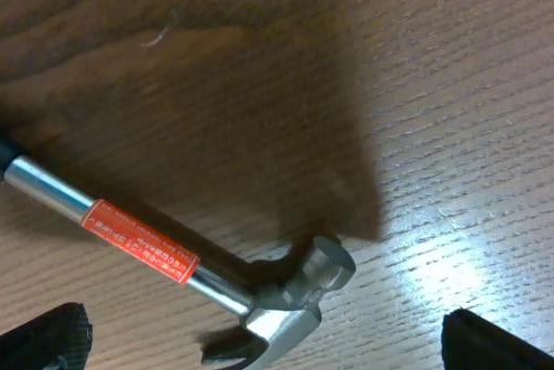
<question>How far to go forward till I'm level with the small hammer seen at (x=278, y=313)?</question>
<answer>That'd be 0.5 in.</answer>
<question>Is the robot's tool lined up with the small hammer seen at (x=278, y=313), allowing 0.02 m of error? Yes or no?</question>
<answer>yes</answer>
